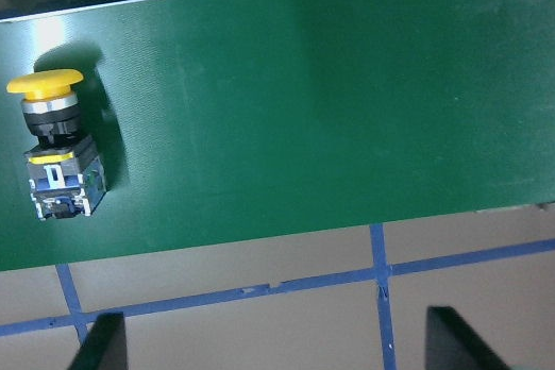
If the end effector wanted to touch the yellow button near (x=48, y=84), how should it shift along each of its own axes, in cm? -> 10.9cm to the left, then 7.7cm up, then 10.4cm forward
